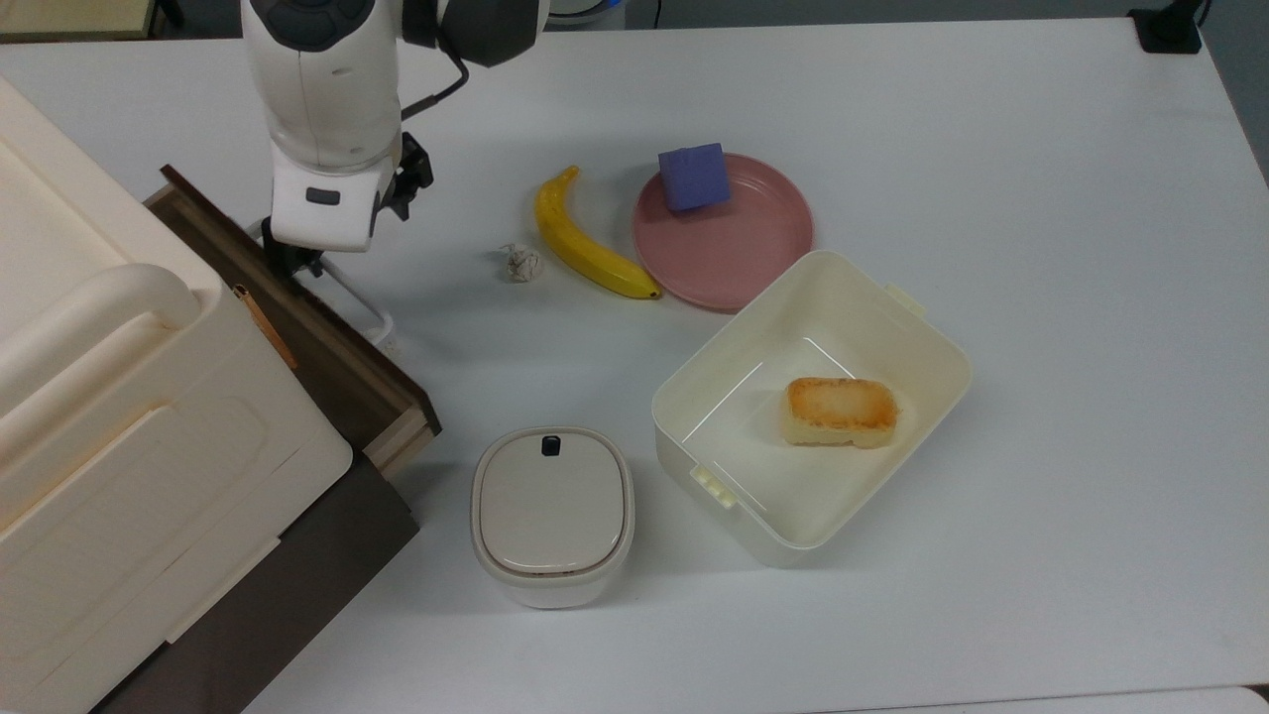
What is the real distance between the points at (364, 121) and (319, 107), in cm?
3.3
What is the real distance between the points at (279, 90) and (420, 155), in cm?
21.9
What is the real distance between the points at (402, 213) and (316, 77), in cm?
31.6
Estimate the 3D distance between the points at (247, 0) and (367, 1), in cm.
6.2
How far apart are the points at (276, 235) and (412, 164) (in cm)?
17.1
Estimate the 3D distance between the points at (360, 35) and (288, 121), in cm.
8.6
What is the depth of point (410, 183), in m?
0.77
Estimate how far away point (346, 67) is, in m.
0.49
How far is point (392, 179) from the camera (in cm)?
67.2
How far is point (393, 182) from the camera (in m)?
0.68
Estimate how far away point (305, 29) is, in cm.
47.2
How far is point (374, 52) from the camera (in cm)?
49.9
